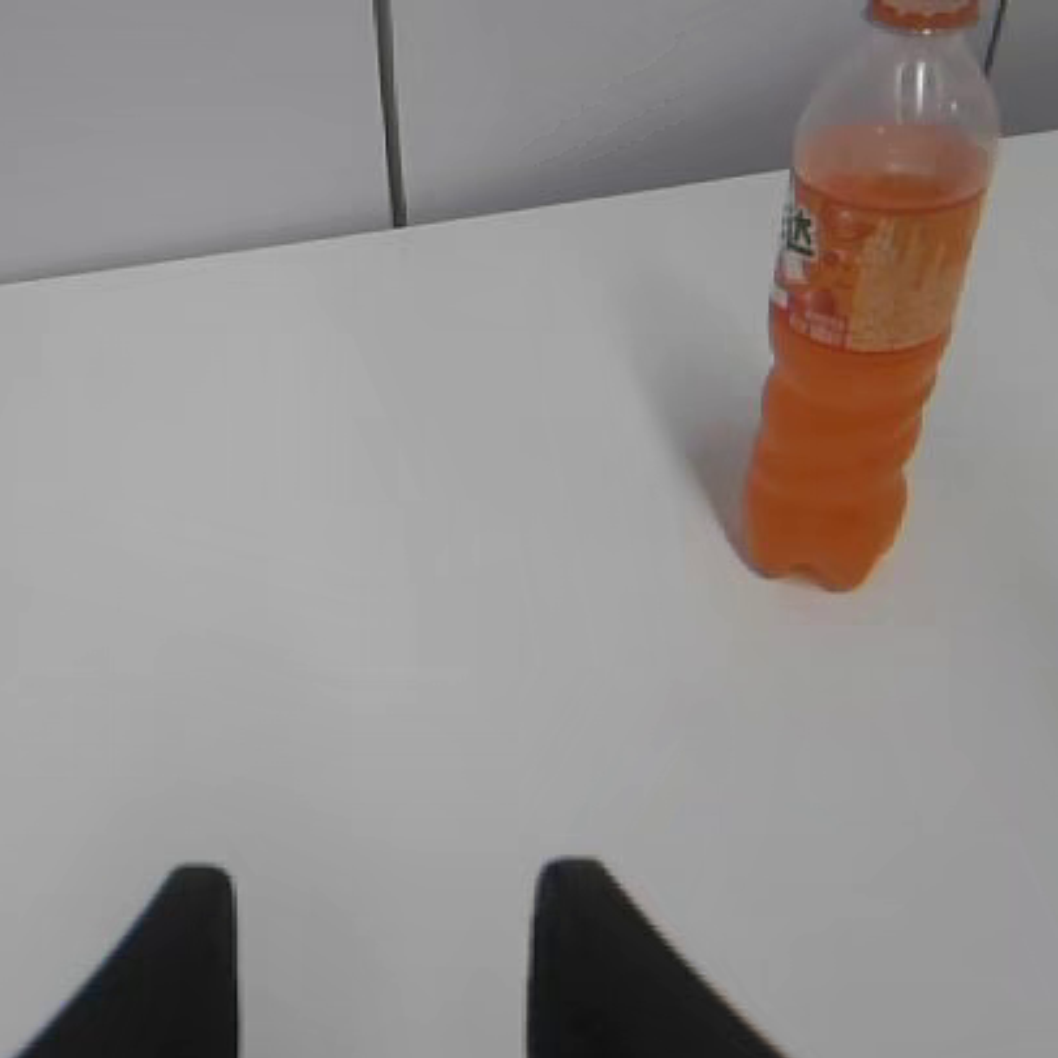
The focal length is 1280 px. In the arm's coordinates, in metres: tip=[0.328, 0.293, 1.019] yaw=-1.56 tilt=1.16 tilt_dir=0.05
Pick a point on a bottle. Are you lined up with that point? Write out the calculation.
Bottle: at (856, 340)
Where the gripper would land if it went straight down: below the image
Error right in the image: about 0.150 m
Error up in the image: about 0.301 m
Image right, in the arm's axes = (cos(yaw), sin(yaw)) = (cos(-1.56), sin(-1.56)) = (0.011, -1.000)
Image up, in the arm's axes = (-sin(yaw), cos(yaw)) = (1.000, 0.011)
Move = error right * image right + error up * image up = 0.150 * (0.011, -1.000) + 0.301 * (1.000, 0.011) = (0.303, -0.147) m
New position = tip + move = (0.328, 0.293) + (0.303, -0.147) = (0.631, 0.146) m
Distance to move = sqrt(0.303^2 + (-0.147)^2) = 0.337 m
Lined up (within 0.02 m)? 0.337 >= 0.02, so no
